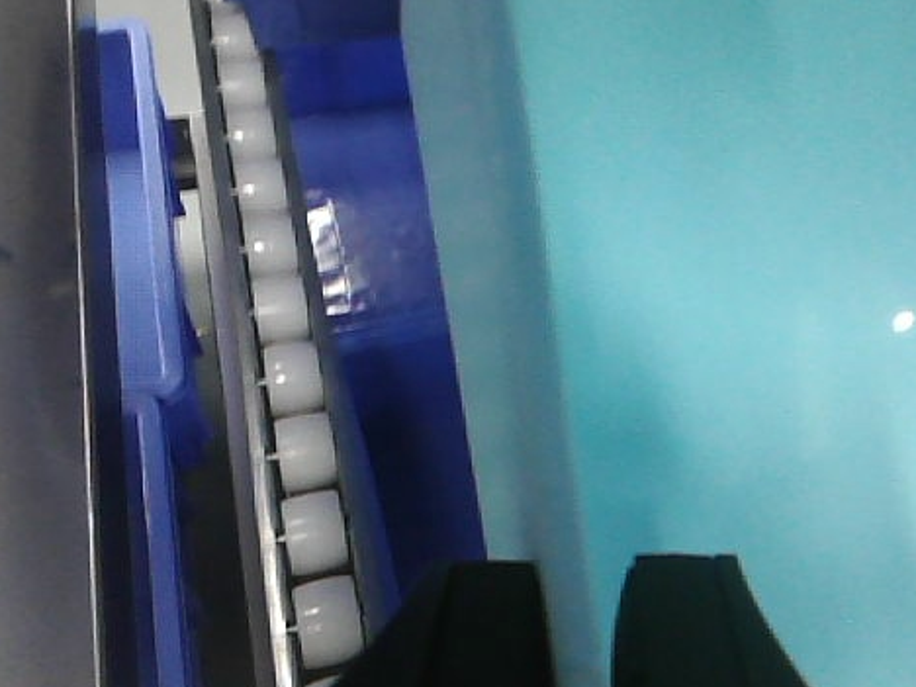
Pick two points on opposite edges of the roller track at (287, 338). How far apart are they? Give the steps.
Actual span: about 3.4 cm
Edge pixels: (240, 345), (316, 335)
Span in the image = sqrt((316 - 240)^2 + (345 - 335)^2) = 77 px
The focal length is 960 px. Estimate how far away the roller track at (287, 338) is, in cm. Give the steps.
Depth = focal length * actual span / span in the image = 960 * 3.4 / 77 = 42.4 cm
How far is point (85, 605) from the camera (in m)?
0.312
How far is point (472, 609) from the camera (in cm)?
9.9
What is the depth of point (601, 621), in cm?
10.1
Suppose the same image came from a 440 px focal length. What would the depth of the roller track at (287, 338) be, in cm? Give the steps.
Depth = focal length * actual span / span in the image = 440 * 3.4 / 77 = 19.4 cm
